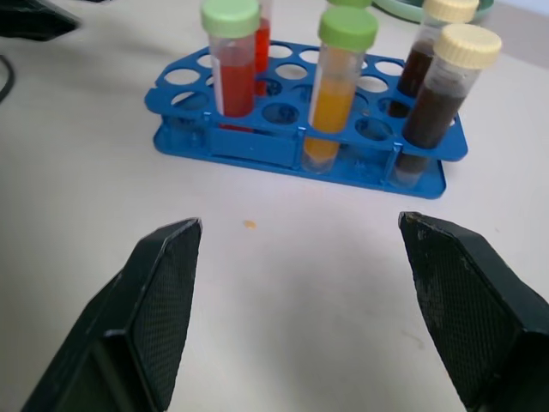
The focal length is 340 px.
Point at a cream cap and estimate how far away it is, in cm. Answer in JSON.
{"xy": [467, 46], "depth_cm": 19.1}
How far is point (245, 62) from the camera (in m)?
0.226
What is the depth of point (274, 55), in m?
0.356
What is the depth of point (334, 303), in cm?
21.0
